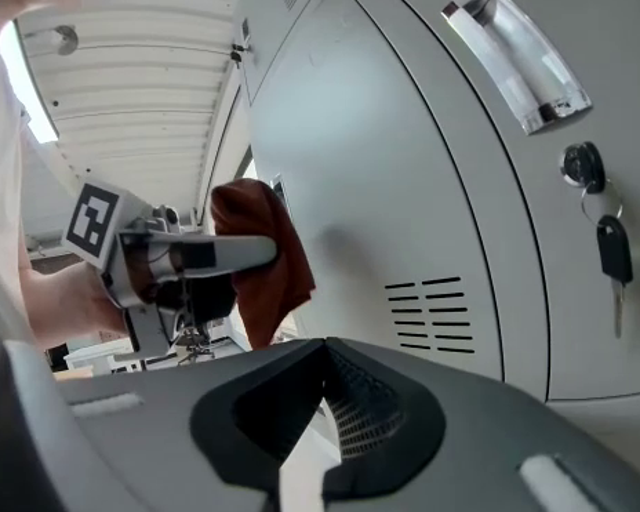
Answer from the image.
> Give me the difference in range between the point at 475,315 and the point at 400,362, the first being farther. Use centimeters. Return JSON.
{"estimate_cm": 3.6}
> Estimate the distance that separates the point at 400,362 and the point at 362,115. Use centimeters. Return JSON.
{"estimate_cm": 17.6}
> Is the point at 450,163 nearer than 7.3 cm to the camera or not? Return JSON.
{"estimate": false}
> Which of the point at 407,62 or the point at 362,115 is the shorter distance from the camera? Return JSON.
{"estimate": "point at 407,62"}
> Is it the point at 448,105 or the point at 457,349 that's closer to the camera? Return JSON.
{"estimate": "point at 448,105"}
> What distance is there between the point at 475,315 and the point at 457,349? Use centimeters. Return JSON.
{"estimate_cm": 3.2}
